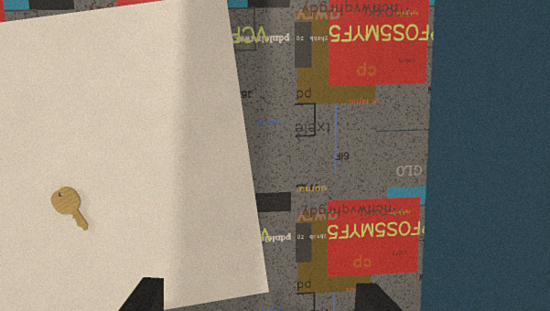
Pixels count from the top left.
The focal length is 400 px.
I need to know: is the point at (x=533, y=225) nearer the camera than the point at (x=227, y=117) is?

no

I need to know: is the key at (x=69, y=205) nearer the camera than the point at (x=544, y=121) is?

yes

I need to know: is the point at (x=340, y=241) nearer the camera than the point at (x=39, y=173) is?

no

